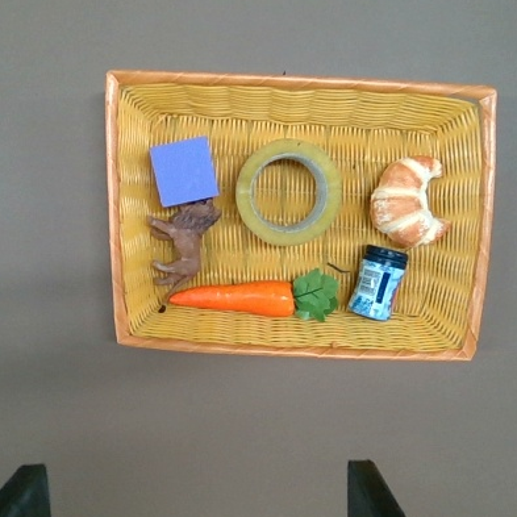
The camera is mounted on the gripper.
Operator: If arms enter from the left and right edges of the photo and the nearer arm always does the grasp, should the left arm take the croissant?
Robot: no
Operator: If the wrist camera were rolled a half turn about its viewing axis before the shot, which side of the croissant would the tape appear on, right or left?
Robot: right
